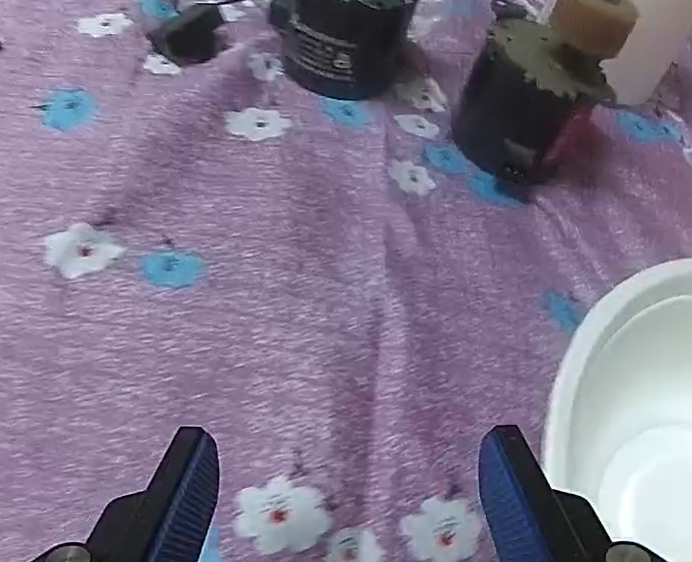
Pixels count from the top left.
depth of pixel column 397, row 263 roughly 8.8 inches
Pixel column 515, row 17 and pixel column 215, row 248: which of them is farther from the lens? pixel column 515, row 17
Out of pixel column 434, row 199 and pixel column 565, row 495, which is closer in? pixel column 565, row 495
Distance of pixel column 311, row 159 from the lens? roughly 9.8 inches
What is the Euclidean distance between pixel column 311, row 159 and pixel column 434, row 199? roughly 2.1 inches
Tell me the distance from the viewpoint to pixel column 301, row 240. roughly 8.7 inches
